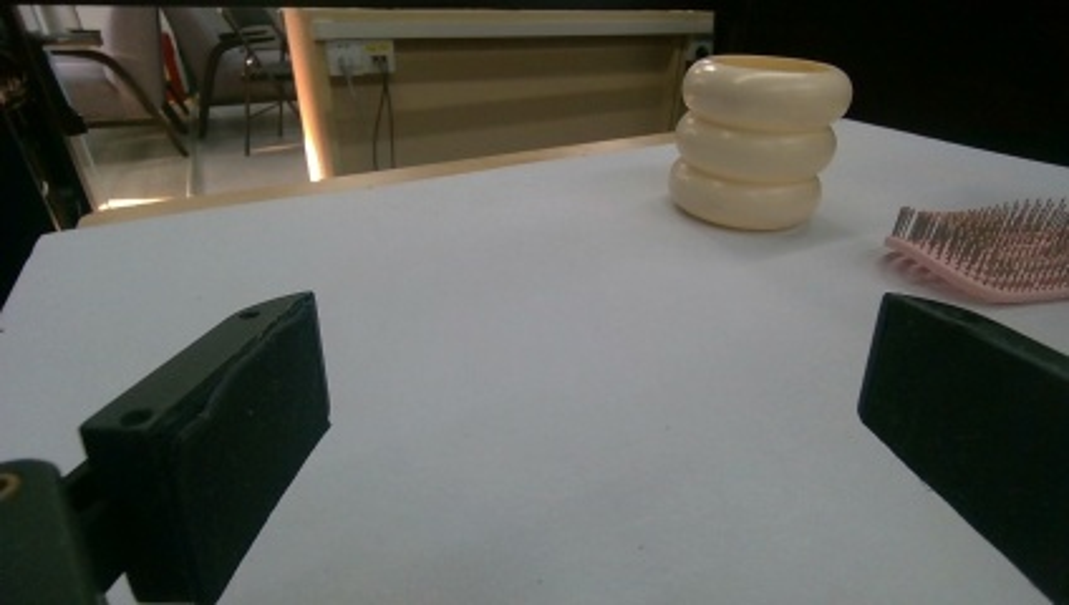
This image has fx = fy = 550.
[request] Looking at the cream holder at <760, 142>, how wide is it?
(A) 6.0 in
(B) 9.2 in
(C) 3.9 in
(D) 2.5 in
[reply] C
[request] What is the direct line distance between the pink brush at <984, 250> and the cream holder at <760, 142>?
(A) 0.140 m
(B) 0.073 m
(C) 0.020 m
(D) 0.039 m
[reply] A
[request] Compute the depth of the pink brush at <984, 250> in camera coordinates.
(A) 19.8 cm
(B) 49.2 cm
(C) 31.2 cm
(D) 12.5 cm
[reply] C
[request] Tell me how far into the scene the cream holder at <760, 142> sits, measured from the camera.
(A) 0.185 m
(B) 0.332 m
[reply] B
